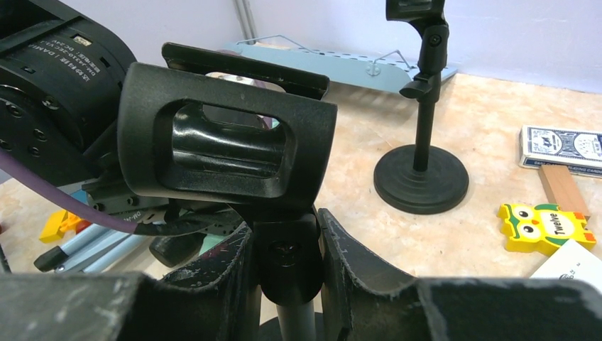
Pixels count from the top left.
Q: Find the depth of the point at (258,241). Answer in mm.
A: 105 mm, roughly.
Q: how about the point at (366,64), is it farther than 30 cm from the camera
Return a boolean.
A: true
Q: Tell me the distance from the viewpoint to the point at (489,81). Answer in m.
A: Roughly 0.530 m.
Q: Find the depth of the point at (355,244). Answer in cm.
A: It's about 9.8 cm away.
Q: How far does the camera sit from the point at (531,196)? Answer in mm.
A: The depth is 343 mm.
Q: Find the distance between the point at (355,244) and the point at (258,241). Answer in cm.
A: Looks like 3.3 cm.
